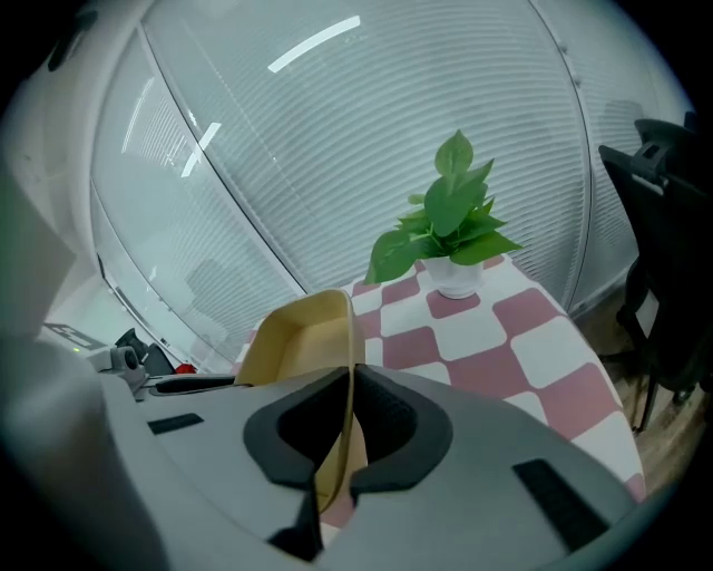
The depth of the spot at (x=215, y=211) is 43.1cm.
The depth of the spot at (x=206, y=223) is 45.8cm.
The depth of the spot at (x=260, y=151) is 33.6cm.
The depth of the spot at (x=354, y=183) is 37.4cm.
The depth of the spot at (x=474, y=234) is 15.6cm.
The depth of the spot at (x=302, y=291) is 55.0cm.
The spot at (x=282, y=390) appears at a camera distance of 6.9cm.
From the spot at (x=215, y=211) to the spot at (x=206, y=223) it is 7.5cm.
